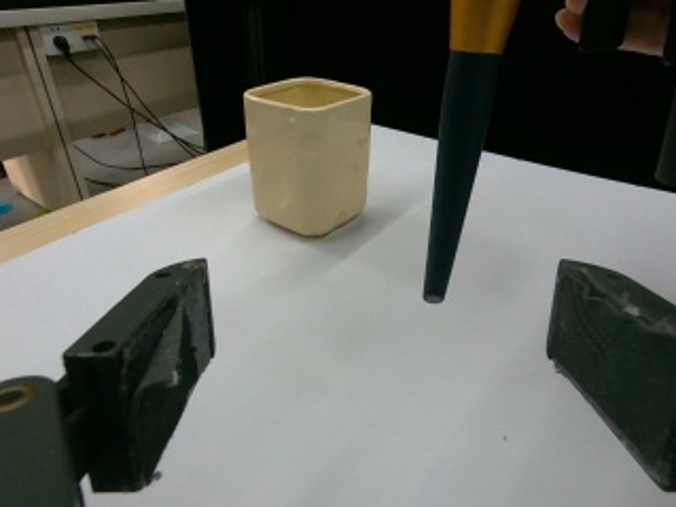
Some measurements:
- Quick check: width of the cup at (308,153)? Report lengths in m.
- 0.097 m.
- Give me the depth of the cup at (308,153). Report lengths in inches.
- 13.5 in.
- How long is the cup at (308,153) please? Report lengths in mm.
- 138 mm.
